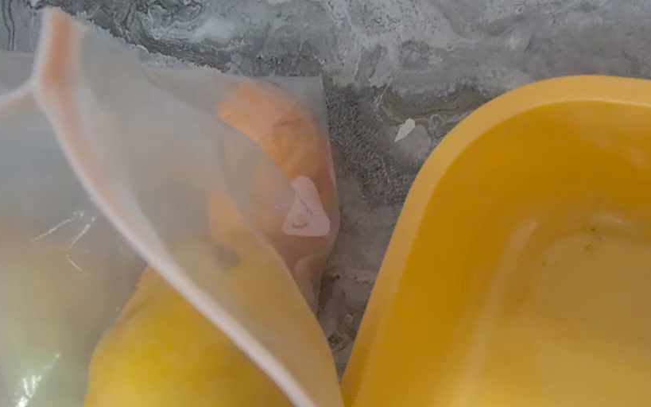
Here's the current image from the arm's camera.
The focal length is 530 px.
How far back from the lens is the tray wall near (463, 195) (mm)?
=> around 179 mm
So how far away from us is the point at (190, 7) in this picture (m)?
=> around 0.38 m
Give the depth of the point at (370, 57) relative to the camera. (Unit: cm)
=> around 29 cm
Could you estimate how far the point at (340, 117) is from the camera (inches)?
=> around 11 in
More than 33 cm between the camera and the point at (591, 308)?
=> no
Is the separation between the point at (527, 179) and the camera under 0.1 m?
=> no
